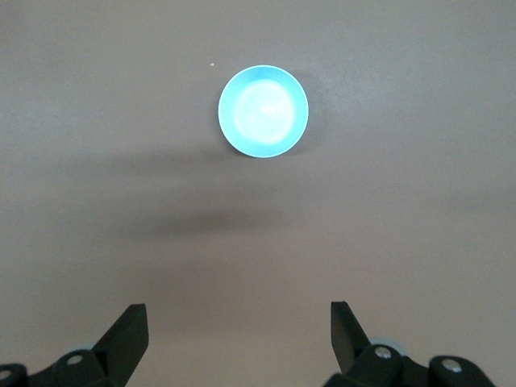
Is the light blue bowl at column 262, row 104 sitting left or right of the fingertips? right
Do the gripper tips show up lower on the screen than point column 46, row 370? no
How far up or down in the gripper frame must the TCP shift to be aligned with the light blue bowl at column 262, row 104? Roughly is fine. 0.15 metres up
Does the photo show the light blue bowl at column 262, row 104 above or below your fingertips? above
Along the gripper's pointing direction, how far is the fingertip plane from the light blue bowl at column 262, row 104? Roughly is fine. around 0.30 metres
